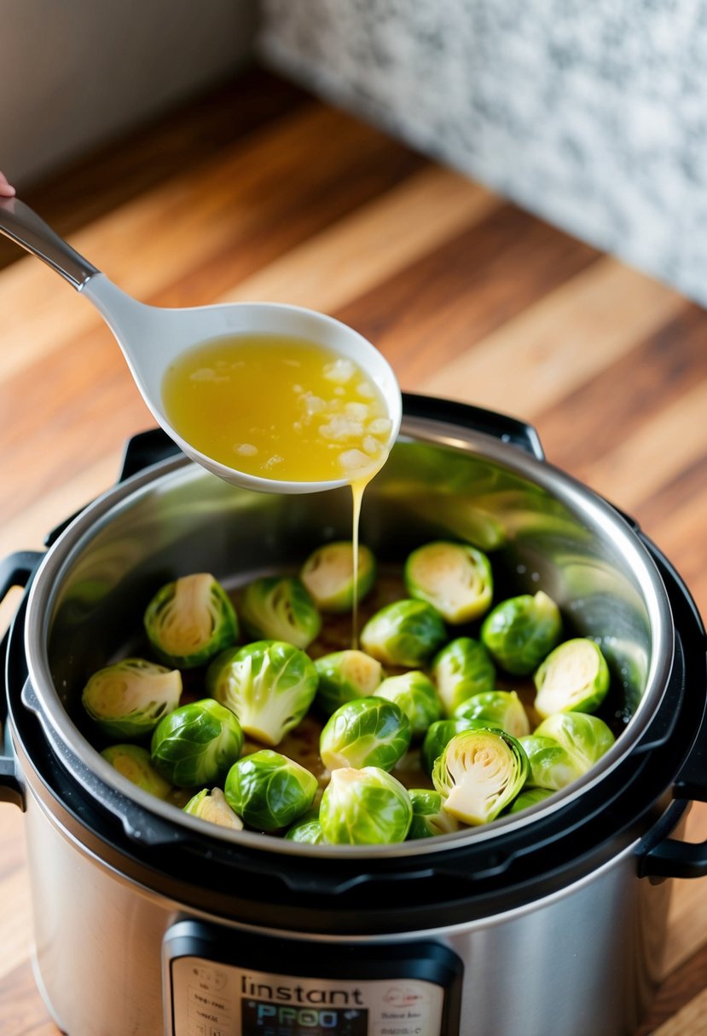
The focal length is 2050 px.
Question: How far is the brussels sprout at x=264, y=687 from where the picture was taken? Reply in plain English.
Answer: From the lens, the brussels sprout at x=264, y=687 is about 75.2 centimeters away.

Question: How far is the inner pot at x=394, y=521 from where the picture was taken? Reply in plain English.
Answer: From the lens, the inner pot at x=394, y=521 is about 83.1 centimeters away.

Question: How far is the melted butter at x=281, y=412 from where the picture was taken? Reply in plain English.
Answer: From the lens, the melted butter at x=281, y=412 is about 74.6 centimeters away.

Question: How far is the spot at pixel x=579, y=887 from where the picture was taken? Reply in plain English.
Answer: From the lens, the spot at pixel x=579, y=887 is about 65.5 centimeters away.

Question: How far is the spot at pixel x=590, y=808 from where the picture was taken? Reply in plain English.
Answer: From the lens, the spot at pixel x=590, y=808 is about 66.0 centimeters away.

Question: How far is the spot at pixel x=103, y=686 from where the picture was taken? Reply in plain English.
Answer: From the lens, the spot at pixel x=103, y=686 is about 76.0 centimeters away.

